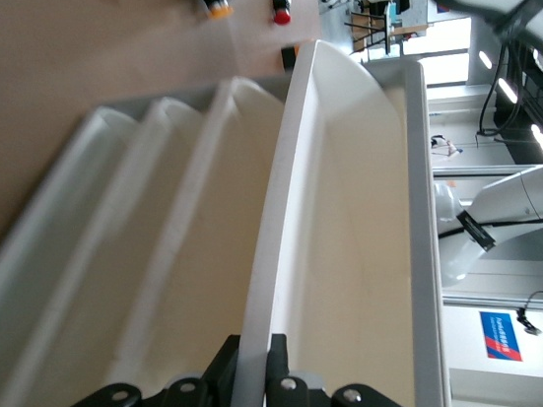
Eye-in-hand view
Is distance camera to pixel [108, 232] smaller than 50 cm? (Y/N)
Y

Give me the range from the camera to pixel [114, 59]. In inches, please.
The depth is 15.2 in.

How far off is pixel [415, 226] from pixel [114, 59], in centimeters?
34.0 cm or so.

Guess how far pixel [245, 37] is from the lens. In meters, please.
The depth is 0.710 m.

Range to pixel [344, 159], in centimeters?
Roughly 29.7 cm.

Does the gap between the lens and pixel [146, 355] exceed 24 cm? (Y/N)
N

